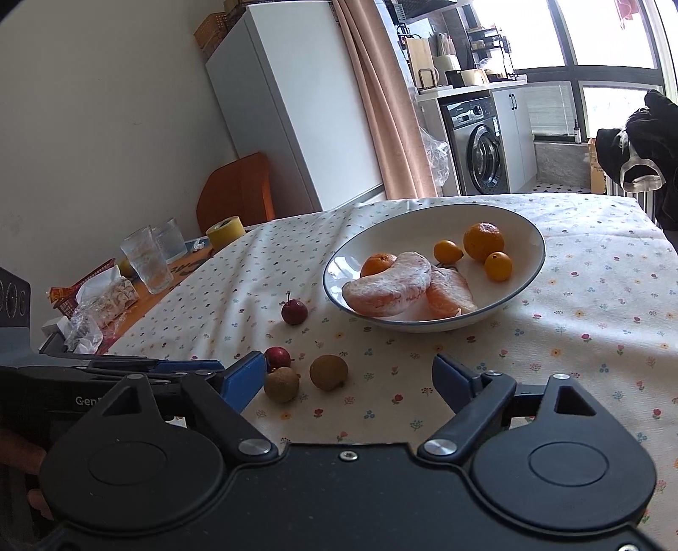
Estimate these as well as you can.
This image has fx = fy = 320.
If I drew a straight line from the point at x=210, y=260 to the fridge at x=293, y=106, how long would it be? Looks like 69.1 centimetres.
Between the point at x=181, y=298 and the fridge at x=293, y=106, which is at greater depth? The fridge at x=293, y=106 is the more distant one.
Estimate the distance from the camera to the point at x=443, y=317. Estimated at 22.8 centimetres.
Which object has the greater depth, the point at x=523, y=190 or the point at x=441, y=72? The point at x=523, y=190 lies farther out.
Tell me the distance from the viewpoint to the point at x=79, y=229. The camera is 95.9 centimetres from the point at x=79, y=229.
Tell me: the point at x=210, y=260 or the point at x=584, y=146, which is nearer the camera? The point at x=210, y=260 is closer to the camera.
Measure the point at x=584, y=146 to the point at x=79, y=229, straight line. Estimated: 322.3 centimetres.
